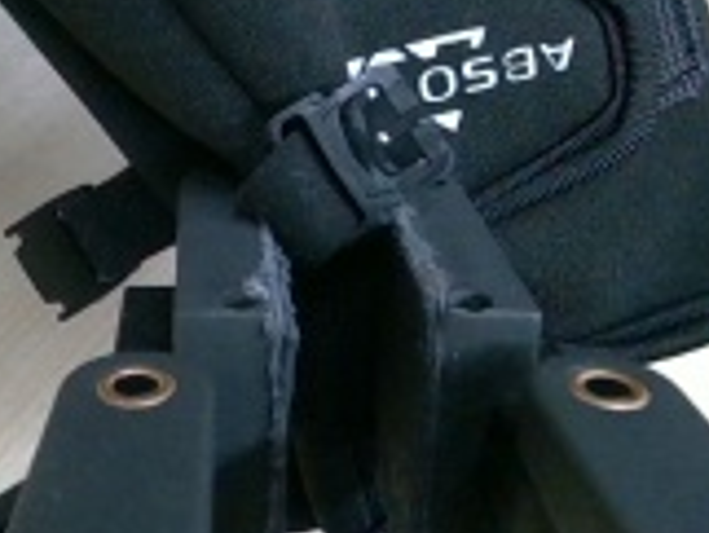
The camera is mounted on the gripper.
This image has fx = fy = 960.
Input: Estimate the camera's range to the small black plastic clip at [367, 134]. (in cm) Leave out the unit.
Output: 9.6
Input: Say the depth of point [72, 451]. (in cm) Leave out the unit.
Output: 6.4
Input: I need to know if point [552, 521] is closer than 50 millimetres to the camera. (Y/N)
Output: N.
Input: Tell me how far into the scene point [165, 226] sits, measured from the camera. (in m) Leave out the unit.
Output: 0.111
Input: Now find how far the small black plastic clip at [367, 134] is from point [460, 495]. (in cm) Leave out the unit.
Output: 3.5
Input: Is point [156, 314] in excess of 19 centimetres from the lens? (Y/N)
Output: N.
